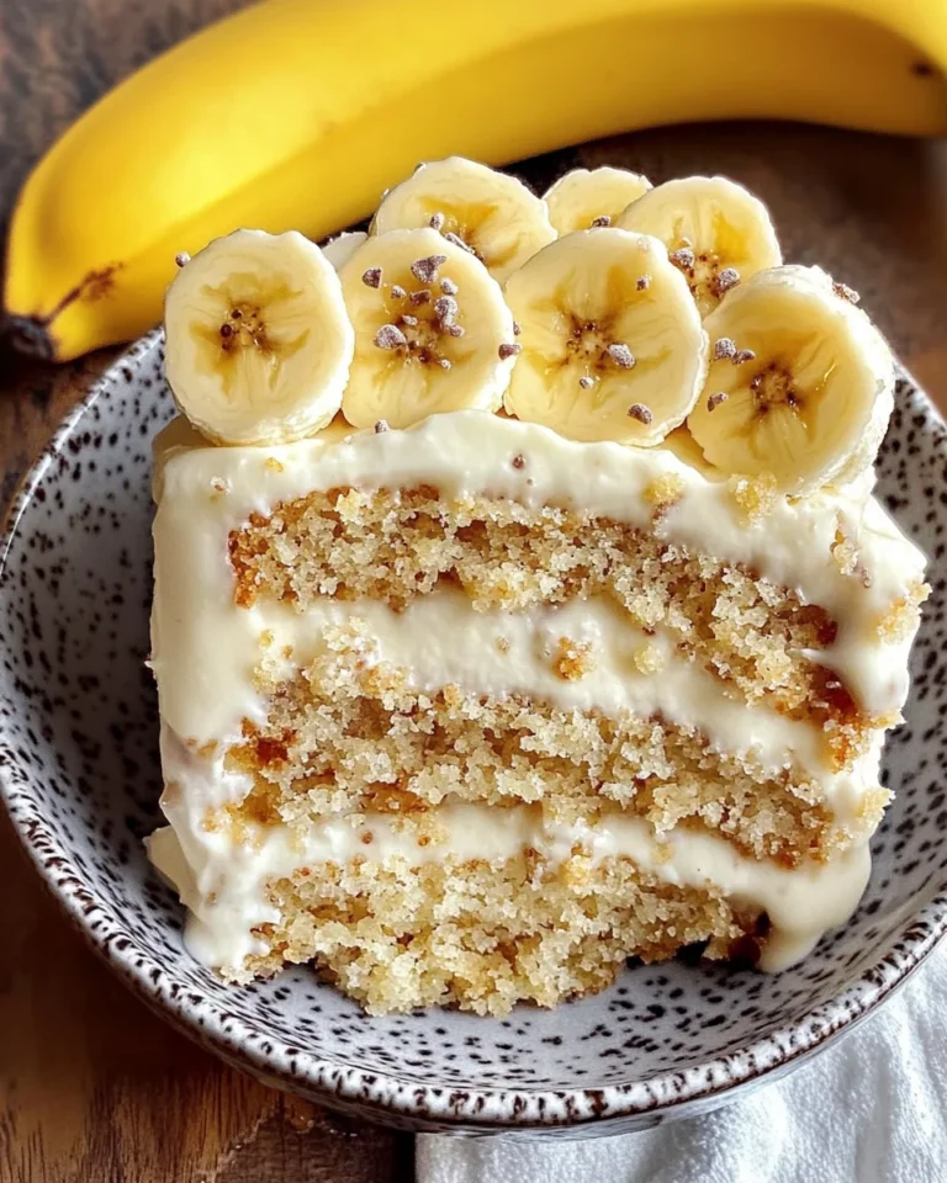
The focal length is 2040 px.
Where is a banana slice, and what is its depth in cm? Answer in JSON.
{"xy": [794, 382], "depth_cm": 28.4}
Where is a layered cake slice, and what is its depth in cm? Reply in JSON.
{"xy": [520, 599], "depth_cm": 29.0}
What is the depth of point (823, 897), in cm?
30.2
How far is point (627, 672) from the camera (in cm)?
29.6
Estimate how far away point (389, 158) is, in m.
0.40
